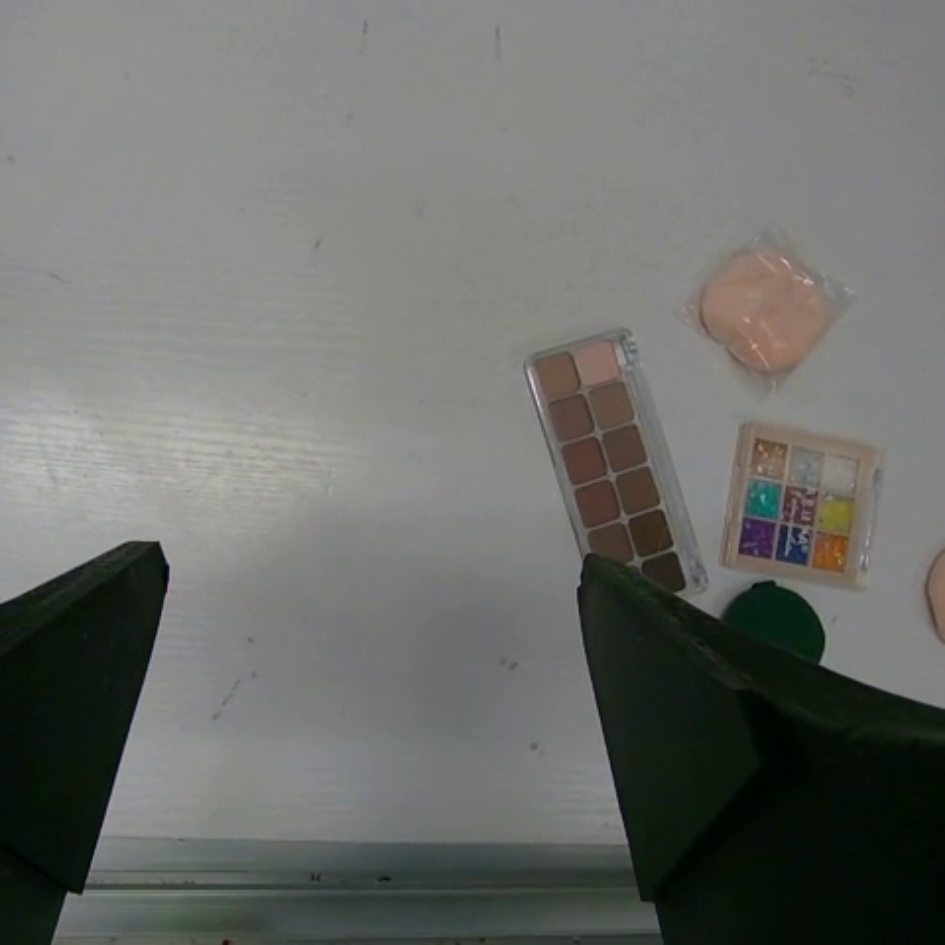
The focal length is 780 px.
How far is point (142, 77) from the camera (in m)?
0.350
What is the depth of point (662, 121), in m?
0.377
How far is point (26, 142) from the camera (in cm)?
34.4
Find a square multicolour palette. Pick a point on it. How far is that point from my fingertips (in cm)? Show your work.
Where the fingertips would meet: at (366, 566), depth ≈ 14.9 cm
Square multicolour palette: at (806, 487), depth ≈ 37.5 cm
Ahead = object depth − fingertip depth = 37.5 − 14.9 = 22.6 cm
Right of the fingertips ≈ 20.5 cm
Down from the fingertips ≈ -1.3 cm
Total distance = √(ahead² + right² + down²) = √(22.6² + 20.5² + (-1.3)²) = 30.5 cm
